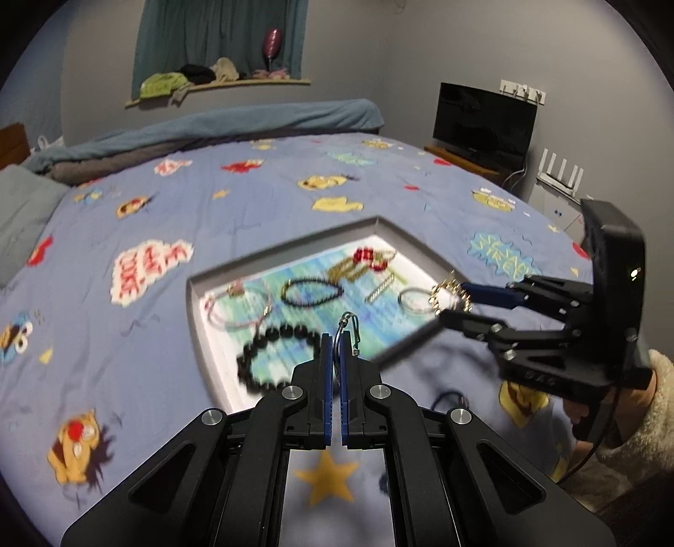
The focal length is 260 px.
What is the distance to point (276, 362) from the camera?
23.5 cm

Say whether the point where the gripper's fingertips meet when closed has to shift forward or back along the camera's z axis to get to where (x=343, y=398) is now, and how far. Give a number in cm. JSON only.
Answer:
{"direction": "back", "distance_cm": 5.2}

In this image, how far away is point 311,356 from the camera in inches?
9.59

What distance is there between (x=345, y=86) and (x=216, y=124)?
1.75 meters

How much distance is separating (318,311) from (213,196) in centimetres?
41.1

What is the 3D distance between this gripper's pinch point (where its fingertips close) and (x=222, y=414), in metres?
0.07

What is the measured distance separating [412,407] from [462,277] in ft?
0.86

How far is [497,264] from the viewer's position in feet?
1.25

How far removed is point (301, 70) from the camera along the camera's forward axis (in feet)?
5.74

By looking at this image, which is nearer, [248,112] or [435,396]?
[435,396]

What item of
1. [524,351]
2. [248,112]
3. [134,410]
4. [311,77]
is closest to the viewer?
[524,351]

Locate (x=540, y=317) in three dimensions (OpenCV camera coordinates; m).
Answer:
(0.291, 0.057, 0.285)

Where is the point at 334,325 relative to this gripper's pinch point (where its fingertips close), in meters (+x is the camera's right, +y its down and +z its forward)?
(-0.003, 0.016, 0.144)

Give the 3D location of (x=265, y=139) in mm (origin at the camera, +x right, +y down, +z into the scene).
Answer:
(-310, -603, 984)

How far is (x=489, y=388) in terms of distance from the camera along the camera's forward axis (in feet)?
0.70

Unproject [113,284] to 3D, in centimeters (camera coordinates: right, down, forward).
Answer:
(-33.6, 1.0, 28.4)

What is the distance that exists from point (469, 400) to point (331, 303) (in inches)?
7.30

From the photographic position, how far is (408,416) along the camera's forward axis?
66mm

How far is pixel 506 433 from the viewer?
0.585ft

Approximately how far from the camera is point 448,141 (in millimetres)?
1481

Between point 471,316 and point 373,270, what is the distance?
7.42 inches

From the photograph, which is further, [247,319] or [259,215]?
[259,215]

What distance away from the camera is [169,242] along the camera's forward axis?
0.37 meters

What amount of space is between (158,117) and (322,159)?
5.846ft

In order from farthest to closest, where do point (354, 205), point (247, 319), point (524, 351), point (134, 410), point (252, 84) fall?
point (252, 84), point (354, 205), point (247, 319), point (134, 410), point (524, 351)

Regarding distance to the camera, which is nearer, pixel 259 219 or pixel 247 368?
pixel 247 368

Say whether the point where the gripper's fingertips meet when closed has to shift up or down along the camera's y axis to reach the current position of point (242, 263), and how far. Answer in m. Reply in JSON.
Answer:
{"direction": "up", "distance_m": 0.053}
